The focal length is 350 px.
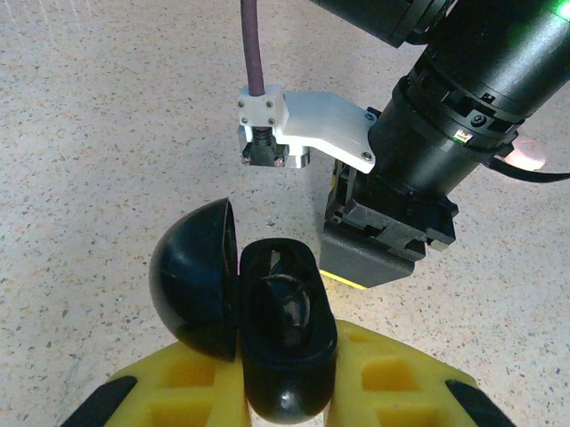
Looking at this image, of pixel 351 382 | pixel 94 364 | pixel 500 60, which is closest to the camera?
pixel 351 382

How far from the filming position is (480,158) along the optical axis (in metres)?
0.162

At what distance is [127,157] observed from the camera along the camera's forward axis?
283 millimetres

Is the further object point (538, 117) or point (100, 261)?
point (538, 117)

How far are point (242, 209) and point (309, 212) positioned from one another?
0.056 metres

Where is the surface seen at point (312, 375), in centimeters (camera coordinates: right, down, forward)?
(0.5, 3.0, 6.3)

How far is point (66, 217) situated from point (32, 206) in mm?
25

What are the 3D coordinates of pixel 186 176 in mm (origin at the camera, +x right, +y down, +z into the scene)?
(-81, -30, 286)

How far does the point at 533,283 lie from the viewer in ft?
0.993

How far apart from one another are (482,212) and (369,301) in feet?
0.546

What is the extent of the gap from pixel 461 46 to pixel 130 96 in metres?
0.286

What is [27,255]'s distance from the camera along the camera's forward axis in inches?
8.82

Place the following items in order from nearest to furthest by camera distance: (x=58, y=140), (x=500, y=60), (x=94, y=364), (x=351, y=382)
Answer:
(x=351, y=382)
(x=500, y=60)
(x=94, y=364)
(x=58, y=140)

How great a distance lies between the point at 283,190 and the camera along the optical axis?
29.9 centimetres

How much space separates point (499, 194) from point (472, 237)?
0.078 m

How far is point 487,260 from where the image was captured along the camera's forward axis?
12.04 inches

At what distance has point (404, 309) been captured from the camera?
26.2 centimetres

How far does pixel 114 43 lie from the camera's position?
14.10 inches

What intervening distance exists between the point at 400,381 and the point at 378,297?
8.12 inches

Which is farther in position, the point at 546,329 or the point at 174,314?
the point at 546,329

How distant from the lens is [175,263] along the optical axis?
0.213ft

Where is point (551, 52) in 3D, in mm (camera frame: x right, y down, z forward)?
(97, -58, 124)

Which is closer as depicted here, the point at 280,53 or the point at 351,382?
the point at 351,382
